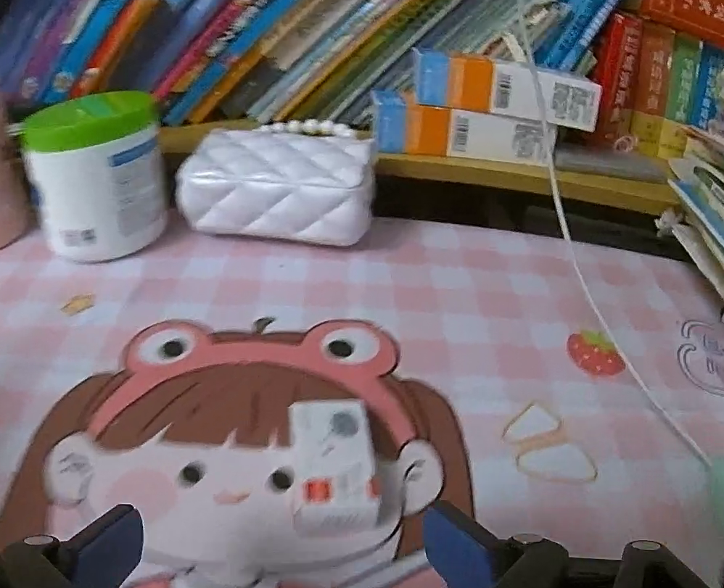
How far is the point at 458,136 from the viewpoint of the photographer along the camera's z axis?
0.421m

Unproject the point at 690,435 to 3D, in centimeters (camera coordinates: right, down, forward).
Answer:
(18.4, 6.8, 25.2)

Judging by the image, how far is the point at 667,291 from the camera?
1.233 feet

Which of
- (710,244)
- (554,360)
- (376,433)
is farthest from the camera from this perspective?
(710,244)

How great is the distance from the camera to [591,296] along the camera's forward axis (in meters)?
0.354

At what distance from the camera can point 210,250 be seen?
363 millimetres

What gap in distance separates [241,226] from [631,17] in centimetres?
41.1

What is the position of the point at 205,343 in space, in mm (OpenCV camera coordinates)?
(-83, 26, 281)

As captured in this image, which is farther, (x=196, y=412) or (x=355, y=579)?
(x=196, y=412)

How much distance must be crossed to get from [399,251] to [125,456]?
9.03 inches

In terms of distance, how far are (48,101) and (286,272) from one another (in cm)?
33.2

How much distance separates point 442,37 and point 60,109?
12.15 inches

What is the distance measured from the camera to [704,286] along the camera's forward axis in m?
0.389

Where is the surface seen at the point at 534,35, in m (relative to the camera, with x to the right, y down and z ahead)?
(0.156, -0.232, 0.425)

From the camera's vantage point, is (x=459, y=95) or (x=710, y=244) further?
(x=459, y=95)

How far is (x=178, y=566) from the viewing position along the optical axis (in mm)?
174

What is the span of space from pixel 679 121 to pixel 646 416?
40.8 cm

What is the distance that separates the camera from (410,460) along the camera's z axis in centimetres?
22.7

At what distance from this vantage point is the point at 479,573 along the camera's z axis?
0.347ft

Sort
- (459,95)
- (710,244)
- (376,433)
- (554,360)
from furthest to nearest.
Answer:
(459,95)
(710,244)
(554,360)
(376,433)

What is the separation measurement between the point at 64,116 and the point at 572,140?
0.409 m

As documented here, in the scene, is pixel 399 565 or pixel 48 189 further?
pixel 48 189

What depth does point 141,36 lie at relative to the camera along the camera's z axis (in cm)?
42.4
